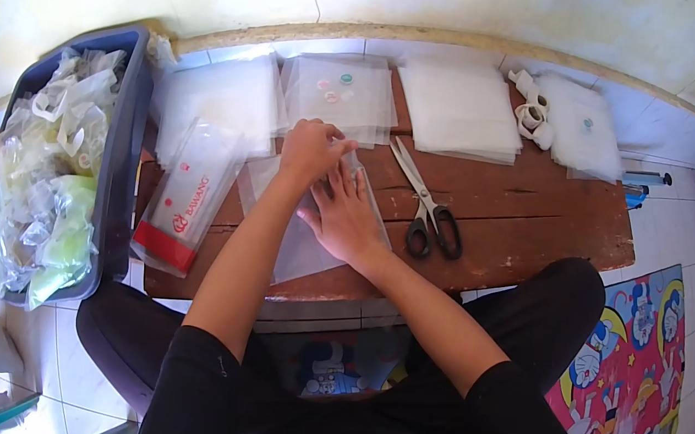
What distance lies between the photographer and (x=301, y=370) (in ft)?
2.39

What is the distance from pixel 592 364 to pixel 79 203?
128.6cm

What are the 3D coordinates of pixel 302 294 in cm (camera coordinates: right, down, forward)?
(-6.6, 11.6, 49.5)

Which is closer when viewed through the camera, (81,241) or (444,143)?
(81,241)

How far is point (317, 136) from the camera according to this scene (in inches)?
18.13

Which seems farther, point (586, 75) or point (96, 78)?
point (586, 75)

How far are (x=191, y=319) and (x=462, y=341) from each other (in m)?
0.29

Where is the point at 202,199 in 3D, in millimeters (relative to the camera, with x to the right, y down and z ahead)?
(-229, -29, 501)

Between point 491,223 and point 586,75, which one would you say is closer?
point 491,223

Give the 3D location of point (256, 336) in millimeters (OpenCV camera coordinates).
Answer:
(-205, 274, 720)

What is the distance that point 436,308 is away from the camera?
38.6 centimetres

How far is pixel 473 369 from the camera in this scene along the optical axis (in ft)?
1.08

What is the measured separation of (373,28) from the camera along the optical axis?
1.891 ft

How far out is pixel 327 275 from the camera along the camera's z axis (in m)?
0.50

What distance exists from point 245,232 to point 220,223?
0.508ft

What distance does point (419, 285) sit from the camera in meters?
0.42

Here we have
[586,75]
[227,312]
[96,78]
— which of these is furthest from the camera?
[586,75]

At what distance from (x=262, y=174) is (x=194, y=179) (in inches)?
4.47

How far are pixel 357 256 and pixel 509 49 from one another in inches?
21.78

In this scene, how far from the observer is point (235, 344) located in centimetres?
32.2

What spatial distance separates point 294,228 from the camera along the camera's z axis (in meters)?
0.55

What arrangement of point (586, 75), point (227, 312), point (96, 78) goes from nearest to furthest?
point (227, 312) → point (96, 78) → point (586, 75)

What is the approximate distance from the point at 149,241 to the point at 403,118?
1.587 feet
